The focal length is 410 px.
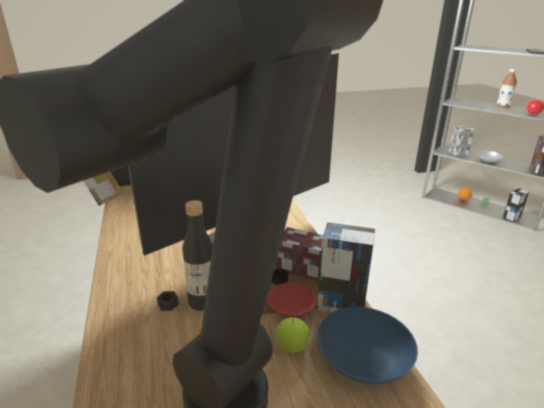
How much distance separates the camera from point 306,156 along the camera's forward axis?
43.53 inches

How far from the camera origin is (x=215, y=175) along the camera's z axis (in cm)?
92.2

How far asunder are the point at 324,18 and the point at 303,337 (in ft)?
1.865

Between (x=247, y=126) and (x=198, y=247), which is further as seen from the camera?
(x=198, y=247)

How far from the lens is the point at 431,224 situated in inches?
94.69

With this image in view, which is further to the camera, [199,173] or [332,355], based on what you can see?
[199,173]

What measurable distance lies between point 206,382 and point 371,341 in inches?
13.58

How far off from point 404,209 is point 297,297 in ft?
6.171

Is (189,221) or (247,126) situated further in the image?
(189,221)

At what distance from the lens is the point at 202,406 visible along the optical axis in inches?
23.44

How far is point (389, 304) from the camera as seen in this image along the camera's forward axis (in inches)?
70.35

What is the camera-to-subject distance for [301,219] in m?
1.180

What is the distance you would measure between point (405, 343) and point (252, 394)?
291mm

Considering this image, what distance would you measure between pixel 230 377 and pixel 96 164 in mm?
347

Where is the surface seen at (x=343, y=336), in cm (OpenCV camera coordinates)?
(13.5, 24.8, 77.3)

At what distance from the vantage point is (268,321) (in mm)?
816

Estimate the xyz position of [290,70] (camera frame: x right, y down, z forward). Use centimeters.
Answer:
(1.4, -10.7, 32.9)

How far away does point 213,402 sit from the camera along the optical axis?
1.860ft

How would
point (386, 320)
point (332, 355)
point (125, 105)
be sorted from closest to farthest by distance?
point (125, 105) < point (332, 355) < point (386, 320)

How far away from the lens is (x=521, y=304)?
70.69 inches

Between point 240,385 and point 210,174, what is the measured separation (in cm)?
47.3

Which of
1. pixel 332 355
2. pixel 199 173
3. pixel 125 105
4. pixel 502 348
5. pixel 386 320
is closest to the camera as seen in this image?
pixel 125 105

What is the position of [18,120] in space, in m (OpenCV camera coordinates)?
(-0.215, -0.071, 0.349)
